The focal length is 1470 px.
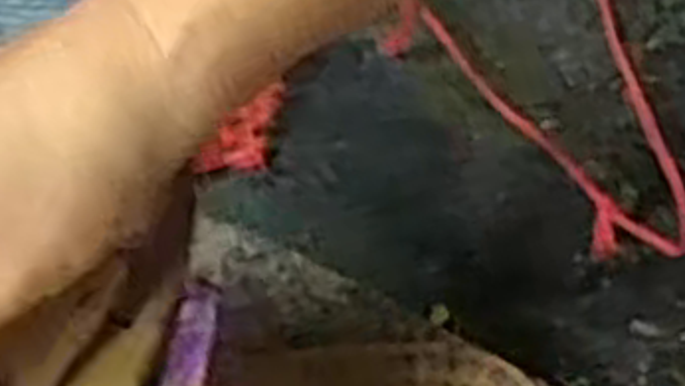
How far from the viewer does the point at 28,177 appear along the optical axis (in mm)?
333

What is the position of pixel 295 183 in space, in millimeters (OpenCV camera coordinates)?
(-15, -3, 502)

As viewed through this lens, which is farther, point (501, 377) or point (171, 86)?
point (501, 377)

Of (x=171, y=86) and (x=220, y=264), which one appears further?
(x=220, y=264)

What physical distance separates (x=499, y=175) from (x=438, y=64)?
4.6cm

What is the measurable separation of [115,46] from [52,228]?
0.04 m

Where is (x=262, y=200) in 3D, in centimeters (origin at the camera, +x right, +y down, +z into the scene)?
(-2.6, 0.3, 49.6)

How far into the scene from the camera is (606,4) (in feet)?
1.69

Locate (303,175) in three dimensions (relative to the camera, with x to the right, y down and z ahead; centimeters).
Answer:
(-1.3, -0.6, 50.3)

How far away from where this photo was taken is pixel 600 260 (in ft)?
1.56

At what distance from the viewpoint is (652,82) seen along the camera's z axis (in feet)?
1.65

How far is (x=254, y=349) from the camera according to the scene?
1.494 feet

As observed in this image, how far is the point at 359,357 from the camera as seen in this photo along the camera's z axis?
45.4 cm

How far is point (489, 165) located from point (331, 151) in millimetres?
54

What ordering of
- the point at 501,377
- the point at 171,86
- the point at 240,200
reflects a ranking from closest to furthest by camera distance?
the point at 171,86 < the point at 501,377 < the point at 240,200

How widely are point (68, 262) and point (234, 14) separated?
69 millimetres

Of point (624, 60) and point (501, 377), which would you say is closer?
point (501, 377)

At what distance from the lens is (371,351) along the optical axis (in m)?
0.45

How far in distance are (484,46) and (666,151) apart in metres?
0.07

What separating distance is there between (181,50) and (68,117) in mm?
29

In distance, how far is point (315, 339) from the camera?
0.46 meters

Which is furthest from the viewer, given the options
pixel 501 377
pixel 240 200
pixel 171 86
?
pixel 240 200

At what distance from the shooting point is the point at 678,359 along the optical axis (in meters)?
0.46
